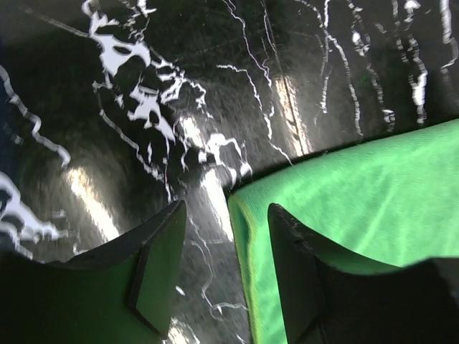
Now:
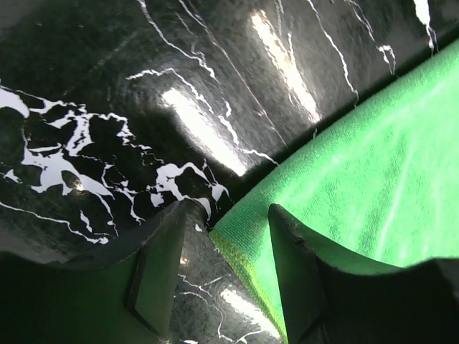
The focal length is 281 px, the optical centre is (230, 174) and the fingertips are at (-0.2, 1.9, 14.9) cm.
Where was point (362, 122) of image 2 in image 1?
[361, 155]
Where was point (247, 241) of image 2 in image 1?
[256, 210]
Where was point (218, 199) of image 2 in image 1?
[243, 175]
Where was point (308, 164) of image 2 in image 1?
[316, 170]
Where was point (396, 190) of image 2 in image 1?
[373, 221]
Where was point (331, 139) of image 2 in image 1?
[336, 158]
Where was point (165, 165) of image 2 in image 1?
[217, 134]
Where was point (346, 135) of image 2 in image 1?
[347, 159]
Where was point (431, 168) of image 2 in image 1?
[403, 214]
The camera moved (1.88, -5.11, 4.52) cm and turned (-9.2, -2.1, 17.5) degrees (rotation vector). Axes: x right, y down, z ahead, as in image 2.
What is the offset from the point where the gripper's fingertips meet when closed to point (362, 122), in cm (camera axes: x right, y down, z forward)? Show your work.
In image 1: (361, 155)
Lens distortion: small
Corrected for the turn = (361, 155) rotated by (9.2, 2.1, -17.5) degrees = (359, 66)
Shift in y = 66 - 122 = -56 px
Pixels from centre = 66 - 174 = -108 px
Depth = (focal length × move down - pixels from centre × move ahead) / shift = (281 × (-5.11) - (-108) × 4.52) / (-56) = (-1435.91 - (-488.16)) / (-56) = -947.75 / (-56) = 16.9 cm
Right of the camera = (x - centre x) × depth / focal length = (362 - 230) × 16.9 / 281 = 7.9 cm
Down from the camera = (y - centre y) × depth / focal length = (122 - 174) × 16.9 / 281 = -3.1 cm
From the fingertips = (right, down, depth) - fingertips = (7.9, -3.1, 16.9) - (-0.2, 1.9, 14.9) = (8.1, -5.0, 2.0) cm
If I closed now, would that point be between the fingertips? no
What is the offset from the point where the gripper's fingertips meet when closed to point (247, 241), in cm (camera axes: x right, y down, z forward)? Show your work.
In image 1: (256, 210)
Lens distortion: small
Corrected for the turn = (256, 210) rotated by (9.2, 2.1, -17.5) degrees = (269, 154)
Shift in y = 154 - 241 = -87 px
Pixels from centre = 154 - 174 = -20 px
Depth = (focal length × move down - pixels from centre × move ahead) / shift = (281 × (-5.11) - (-20) × 4.52) / (-87) = (-1435.91 - (-90.4)) / (-87) = -1345.51 / (-87) = 15.5 cm
Right of the camera = (x - centre x) × depth / focal length = (247 - 230) × 15.5 / 281 = 0.9 cm
Down from the camera = (y - centre y) × depth / focal length = (241 - 174) × 15.5 / 281 = 3.7 cm
From the fingertips = (right, down, depth) - fingertips = (0.9, 3.7, 15.5) - (-0.2, 1.9, 14.9) = (1.1, 1.8, 0.6) cm
If I closed now, would that point be between the fingertips? maybe
